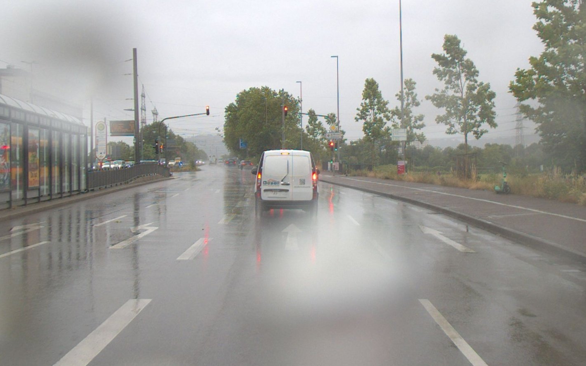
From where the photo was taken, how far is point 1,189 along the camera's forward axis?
1790 cm

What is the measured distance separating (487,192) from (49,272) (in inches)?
806

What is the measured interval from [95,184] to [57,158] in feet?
20.9

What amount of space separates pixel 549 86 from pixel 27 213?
16.2m

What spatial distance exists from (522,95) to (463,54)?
12.1 meters

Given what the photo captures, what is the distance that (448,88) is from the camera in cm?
3557

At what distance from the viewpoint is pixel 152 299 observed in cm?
727

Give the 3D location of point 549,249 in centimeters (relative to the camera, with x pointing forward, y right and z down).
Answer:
(1167, 448, 110)

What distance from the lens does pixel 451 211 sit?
19675mm

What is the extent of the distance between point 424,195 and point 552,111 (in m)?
5.55

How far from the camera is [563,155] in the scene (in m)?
73.1

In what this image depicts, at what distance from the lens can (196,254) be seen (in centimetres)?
1081

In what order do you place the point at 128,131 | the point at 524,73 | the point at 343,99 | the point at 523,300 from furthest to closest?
1. the point at 343,99
2. the point at 128,131
3. the point at 524,73
4. the point at 523,300

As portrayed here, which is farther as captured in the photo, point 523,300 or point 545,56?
point 545,56

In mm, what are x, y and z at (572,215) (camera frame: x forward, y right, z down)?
(15992, 6691, 748)

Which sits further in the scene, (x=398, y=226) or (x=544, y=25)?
(x=398, y=226)

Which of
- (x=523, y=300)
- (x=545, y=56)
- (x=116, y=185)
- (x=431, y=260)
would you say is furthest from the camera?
(x=116, y=185)

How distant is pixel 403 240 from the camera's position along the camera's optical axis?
4430 centimetres

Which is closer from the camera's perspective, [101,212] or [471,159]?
[101,212]

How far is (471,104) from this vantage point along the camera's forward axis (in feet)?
113

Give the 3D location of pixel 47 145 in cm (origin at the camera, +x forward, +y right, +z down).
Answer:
(2233, -819, -119)

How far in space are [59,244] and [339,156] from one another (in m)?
62.0

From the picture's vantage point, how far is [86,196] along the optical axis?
82.6 ft
